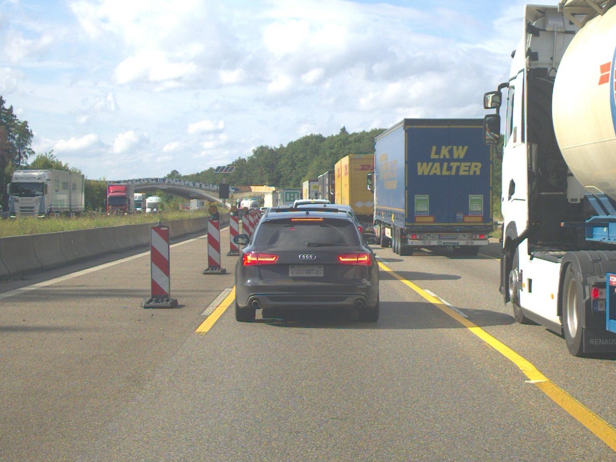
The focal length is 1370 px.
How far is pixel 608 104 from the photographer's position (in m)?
12.3

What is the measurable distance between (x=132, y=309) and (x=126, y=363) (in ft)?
21.9

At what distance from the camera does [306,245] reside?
16.9 meters

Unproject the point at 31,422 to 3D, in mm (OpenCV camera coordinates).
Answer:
(-1907, 1313, 9468)

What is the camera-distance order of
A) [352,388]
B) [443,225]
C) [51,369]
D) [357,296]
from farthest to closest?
[443,225], [357,296], [51,369], [352,388]

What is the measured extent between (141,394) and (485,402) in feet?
9.00

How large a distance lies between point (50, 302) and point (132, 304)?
145 cm

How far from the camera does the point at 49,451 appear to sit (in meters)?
8.44

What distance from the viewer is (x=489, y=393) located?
11.2 meters

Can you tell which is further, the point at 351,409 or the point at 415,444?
the point at 351,409

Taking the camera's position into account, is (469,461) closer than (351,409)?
Yes

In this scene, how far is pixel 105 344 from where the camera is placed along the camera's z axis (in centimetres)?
1494

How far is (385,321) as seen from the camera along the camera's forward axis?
17.5 m

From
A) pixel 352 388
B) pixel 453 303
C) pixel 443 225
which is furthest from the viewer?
pixel 443 225

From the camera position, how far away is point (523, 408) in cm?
1051

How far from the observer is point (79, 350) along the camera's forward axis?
14277mm

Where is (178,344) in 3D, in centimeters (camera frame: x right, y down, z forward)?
(-140, 122, 1491)

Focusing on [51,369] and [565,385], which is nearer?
[565,385]

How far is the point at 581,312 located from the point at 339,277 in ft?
12.5

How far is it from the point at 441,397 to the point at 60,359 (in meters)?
4.27

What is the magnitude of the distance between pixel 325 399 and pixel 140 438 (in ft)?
7.50

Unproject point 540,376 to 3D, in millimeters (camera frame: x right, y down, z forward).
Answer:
(2087, 1295, 12285)

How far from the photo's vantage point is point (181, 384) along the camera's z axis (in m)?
11.6
